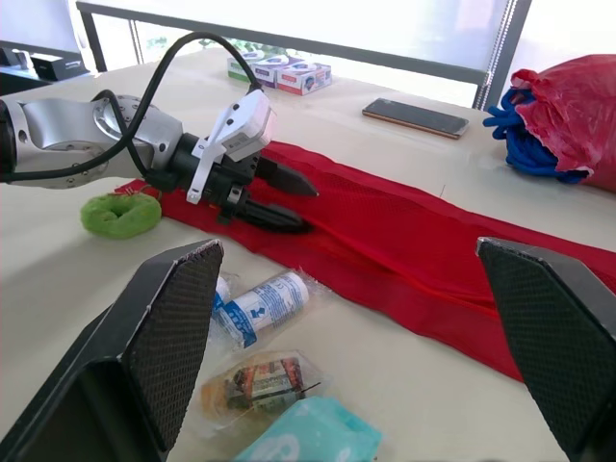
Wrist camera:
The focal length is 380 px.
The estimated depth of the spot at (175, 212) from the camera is 14.3in.
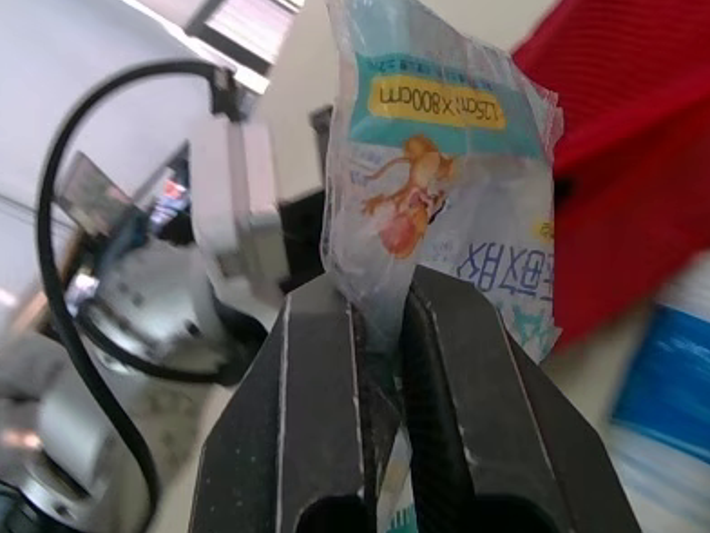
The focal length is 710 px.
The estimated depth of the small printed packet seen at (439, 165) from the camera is 3.7in.
